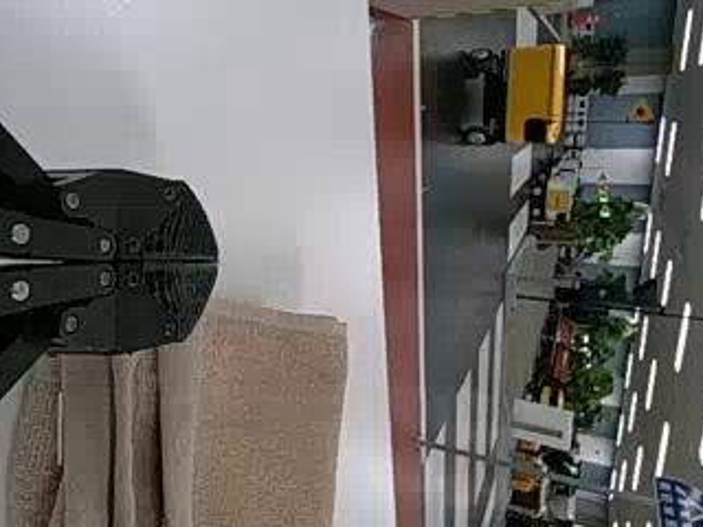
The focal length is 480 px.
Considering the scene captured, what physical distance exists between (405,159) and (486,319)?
3.474 metres

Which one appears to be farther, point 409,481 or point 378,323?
point 409,481

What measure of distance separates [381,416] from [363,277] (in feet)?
0.620

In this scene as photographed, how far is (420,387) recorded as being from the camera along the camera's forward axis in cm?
355.5

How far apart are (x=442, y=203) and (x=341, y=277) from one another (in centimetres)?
330.3

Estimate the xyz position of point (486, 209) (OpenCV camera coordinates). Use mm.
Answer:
(1516, -603, 5250)

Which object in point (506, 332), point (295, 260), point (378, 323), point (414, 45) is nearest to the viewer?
point (295, 260)

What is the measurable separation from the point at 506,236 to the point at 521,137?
2.967m

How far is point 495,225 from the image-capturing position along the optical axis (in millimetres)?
5789

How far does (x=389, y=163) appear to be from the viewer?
8.709 feet

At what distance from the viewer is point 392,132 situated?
2637mm

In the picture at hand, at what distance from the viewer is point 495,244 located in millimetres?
5907

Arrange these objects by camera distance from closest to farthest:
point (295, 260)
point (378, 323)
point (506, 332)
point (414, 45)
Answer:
point (295, 260)
point (378, 323)
point (414, 45)
point (506, 332)

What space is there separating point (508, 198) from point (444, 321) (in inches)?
124.22

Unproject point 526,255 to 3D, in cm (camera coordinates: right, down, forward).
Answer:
(297.2, -13.2, 793.1)

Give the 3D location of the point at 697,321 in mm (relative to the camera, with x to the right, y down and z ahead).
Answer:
(5442, 916, 7146)

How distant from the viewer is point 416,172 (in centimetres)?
306.3

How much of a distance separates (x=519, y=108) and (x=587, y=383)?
8936mm

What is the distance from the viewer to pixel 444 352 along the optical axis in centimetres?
413.1

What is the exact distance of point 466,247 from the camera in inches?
178.51

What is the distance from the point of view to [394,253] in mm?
2823

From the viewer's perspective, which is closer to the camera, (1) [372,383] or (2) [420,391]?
(1) [372,383]

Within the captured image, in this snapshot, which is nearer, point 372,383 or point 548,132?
point 372,383
